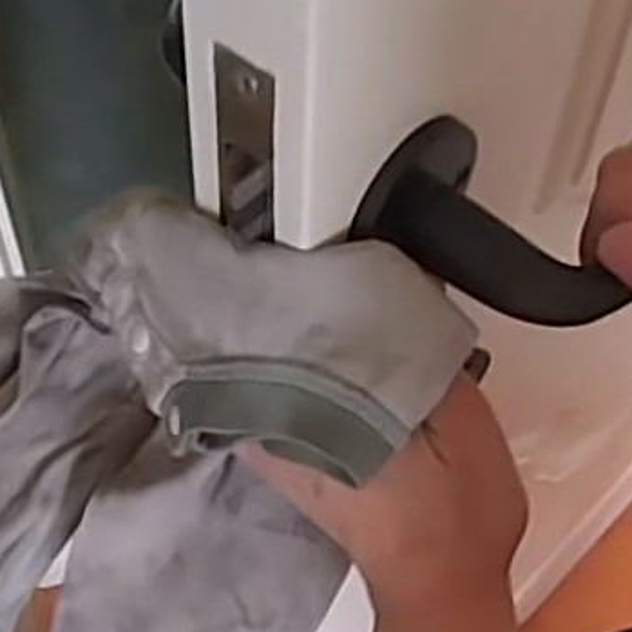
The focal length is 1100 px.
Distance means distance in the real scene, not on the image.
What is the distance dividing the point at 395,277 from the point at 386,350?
0.80 inches

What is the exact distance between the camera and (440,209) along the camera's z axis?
32.5 centimetres

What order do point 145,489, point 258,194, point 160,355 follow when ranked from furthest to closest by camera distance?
point 145,489 → point 160,355 → point 258,194

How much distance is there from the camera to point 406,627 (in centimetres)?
31.8

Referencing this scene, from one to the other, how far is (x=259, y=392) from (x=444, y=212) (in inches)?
2.93

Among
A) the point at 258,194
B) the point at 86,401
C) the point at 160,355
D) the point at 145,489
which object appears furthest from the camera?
the point at 86,401

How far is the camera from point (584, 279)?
31.2 cm

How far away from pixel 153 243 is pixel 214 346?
0.126ft

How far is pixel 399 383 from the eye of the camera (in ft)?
0.98

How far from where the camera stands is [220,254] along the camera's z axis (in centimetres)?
31.5

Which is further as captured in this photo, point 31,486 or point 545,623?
point 545,623

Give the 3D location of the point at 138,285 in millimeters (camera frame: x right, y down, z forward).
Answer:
(-56, -10, 342)

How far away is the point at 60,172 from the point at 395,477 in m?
1.51

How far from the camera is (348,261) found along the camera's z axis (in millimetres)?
305

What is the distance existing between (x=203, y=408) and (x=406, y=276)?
70 mm

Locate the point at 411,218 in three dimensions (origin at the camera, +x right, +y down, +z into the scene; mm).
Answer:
(27, -28, 324)

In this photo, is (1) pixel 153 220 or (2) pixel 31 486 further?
(2) pixel 31 486

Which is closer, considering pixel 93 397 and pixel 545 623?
pixel 93 397

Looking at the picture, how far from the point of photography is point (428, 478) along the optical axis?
317 mm

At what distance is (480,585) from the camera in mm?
324

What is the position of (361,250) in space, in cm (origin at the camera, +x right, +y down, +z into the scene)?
(1.2, -1.8, 30.9)

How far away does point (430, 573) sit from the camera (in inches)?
12.72

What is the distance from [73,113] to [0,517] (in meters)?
1.48
